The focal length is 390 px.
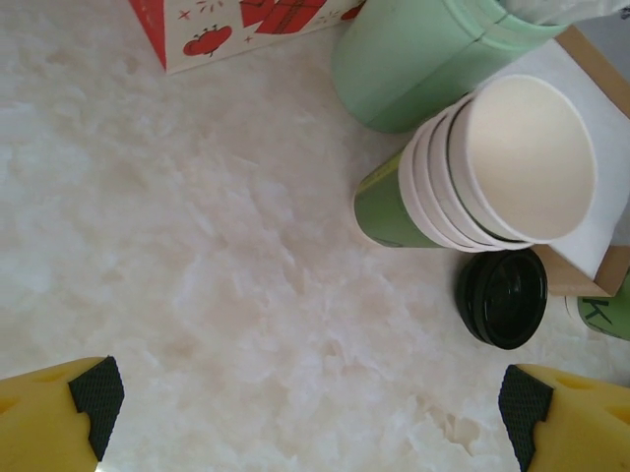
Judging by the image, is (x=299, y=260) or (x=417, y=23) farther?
(x=299, y=260)

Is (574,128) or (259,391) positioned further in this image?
(259,391)

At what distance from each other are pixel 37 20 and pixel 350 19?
0.244 meters

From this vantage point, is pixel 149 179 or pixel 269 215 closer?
pixel 149 179

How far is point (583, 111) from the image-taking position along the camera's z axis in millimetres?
385

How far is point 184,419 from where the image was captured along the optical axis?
0.270 meters

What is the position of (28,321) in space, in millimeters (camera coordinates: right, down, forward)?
(-181, 53, 247)

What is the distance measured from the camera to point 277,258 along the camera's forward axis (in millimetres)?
306

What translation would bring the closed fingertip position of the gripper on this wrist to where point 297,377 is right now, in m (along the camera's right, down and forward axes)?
(-0.009, 0.073, 0.206)

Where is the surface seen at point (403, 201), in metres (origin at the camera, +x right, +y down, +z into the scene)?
(0.058, -0.023, 0.237)

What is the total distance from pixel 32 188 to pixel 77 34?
0.117m

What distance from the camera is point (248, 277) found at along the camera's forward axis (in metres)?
0.296

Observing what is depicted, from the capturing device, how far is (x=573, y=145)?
0.210 metres

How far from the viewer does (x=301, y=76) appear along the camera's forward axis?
330 mm

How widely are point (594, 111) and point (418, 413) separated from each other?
348mm

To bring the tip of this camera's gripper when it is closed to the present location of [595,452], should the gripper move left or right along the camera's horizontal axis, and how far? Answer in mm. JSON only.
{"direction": "right", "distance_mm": 48}

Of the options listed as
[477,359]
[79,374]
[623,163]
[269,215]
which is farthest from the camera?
[623,163]

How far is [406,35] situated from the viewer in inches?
9.77

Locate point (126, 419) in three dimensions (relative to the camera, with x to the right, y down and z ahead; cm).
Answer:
(-12.2, 12.1, 25.7)

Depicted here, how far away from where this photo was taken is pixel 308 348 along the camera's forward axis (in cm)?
30.6

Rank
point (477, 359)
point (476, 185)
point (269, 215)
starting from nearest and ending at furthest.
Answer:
1. point (476, 185)
2. point (269, 215)
3. point (477, 359)

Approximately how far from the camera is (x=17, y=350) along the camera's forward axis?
243 millimetres

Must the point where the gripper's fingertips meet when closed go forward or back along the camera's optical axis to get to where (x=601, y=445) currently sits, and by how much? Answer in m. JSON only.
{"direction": "back", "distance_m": 0.030}

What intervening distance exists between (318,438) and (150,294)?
0.169 metres

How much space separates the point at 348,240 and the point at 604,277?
9.81 inches

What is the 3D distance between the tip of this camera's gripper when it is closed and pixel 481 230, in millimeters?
143

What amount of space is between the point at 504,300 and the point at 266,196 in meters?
0.234
